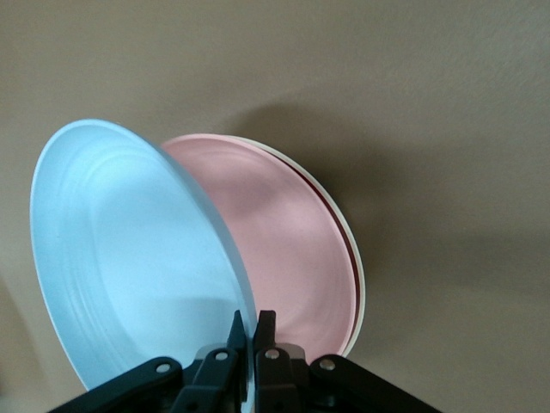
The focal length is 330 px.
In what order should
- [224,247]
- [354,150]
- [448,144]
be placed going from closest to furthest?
1. [224,247]
2. [448,144]
3. [354,150]

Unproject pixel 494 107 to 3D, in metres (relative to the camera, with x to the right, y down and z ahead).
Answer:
(0.112, -0.052, 0.170)

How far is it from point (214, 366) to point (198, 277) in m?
0.078

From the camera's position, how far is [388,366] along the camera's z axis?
23.8cm

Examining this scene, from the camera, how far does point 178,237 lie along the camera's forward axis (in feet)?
0.606

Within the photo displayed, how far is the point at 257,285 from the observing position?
0.238m

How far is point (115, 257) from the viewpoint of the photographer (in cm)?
21.8

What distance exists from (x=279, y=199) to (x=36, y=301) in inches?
17.00

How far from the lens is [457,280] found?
0.202 m

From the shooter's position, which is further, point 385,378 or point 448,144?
point 385,378

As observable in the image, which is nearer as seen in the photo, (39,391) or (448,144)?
(448,144)

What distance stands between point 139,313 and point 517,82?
25.4 centimetres

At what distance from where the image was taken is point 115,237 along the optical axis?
0.212 metres

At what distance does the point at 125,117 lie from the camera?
0.286 m

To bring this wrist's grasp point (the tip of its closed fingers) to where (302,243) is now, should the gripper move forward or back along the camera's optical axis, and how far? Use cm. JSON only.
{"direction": "forward", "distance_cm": 4.9}

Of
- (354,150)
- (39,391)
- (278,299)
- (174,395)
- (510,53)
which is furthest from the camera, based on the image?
(39,391)

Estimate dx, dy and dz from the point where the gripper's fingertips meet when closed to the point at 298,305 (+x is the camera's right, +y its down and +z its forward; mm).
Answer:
(25, 6, 62)

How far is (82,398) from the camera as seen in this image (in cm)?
9.5

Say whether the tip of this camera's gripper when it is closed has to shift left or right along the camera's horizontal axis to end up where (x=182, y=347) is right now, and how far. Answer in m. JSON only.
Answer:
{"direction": "left", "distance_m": 0.047}

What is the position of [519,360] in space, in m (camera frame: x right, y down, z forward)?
(0.145, 0.092, 0.198)

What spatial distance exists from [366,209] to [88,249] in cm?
19.0

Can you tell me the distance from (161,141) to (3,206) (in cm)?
31.0

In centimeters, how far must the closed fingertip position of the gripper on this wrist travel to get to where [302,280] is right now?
6.4

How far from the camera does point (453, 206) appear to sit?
7.60 inches

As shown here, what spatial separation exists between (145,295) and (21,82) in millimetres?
289

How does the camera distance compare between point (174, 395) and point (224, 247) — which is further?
point (224, 247)

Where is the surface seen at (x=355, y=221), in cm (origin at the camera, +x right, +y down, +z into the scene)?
(5.2, 0.9, 22.0)
